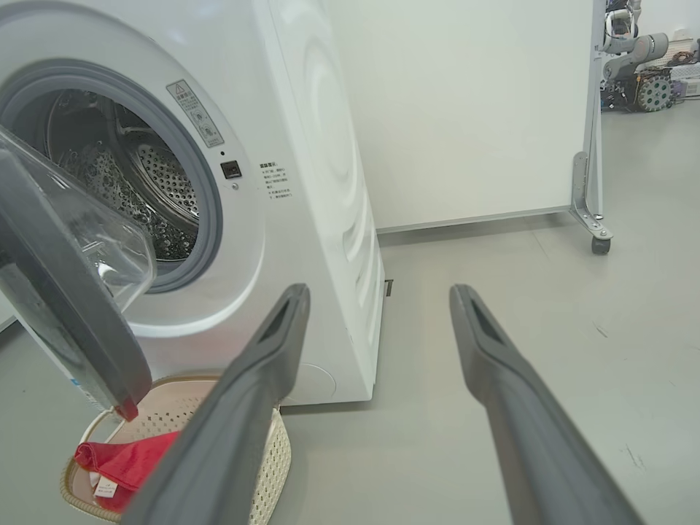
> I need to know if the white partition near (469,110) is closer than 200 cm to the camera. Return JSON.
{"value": true}
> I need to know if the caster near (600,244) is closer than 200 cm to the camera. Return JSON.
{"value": true}
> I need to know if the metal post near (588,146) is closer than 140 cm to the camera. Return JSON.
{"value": true}
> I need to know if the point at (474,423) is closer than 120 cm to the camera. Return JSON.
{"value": true}
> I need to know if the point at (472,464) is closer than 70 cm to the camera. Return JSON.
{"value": true}
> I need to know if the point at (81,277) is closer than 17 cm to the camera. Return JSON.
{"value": false}
